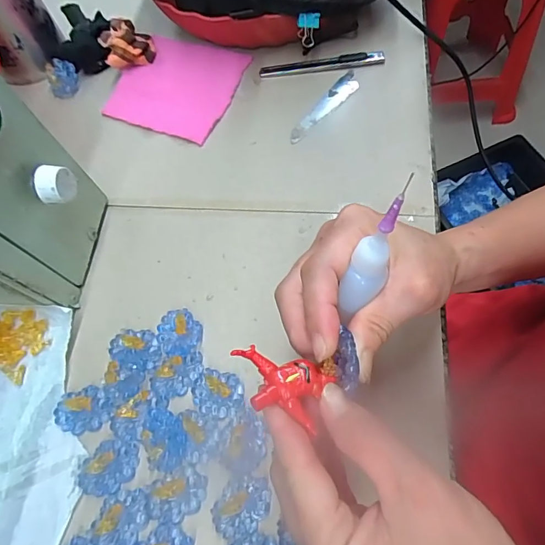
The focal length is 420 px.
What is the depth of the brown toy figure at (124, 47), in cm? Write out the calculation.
Edge pixels: (100, 44), (154, 44)
Real size ≈ 5.4 cm
Size in pixels = 154 - 100 = 54 px
Distance from the camera = focal length * real size / size in pixels = 420 * 5.4 / 54 = 42.0 cm
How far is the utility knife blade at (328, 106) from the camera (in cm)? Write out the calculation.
Edge pixels: (290, 139), (355, 78)
Real size ≈ 8.6 cm
Size in pixels = sqrt((355 - 290)^2 + (139 - 78)^2) = 89 px
Distance from the camera = focal length * real size / size in pixels = 420 * 8.6 / 89 = 40.6 cm
